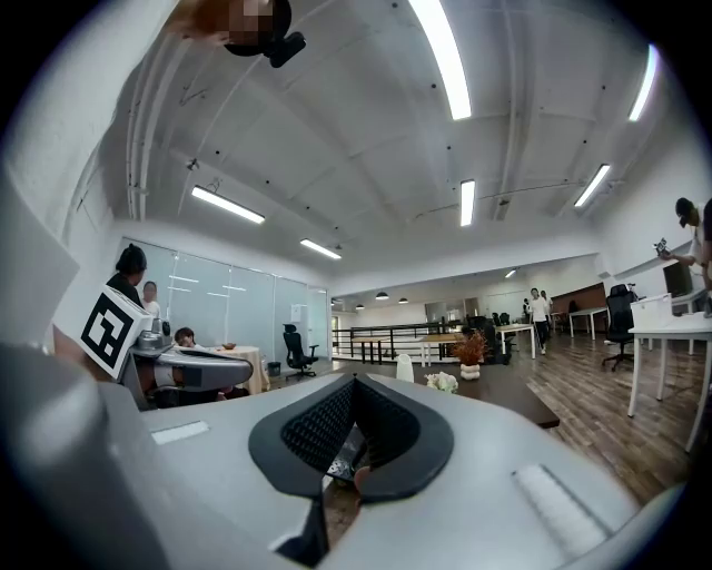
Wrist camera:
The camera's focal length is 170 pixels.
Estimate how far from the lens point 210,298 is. Roughly 254.4 cm.
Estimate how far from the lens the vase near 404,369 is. Roughly 64.9 cm.
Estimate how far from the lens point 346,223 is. Roughly 404.8 cm.
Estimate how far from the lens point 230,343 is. Roughly 253.4 cm.
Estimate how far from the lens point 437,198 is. Roughly 316.2 cm.
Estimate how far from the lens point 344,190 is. Roughly 304.7 cm.
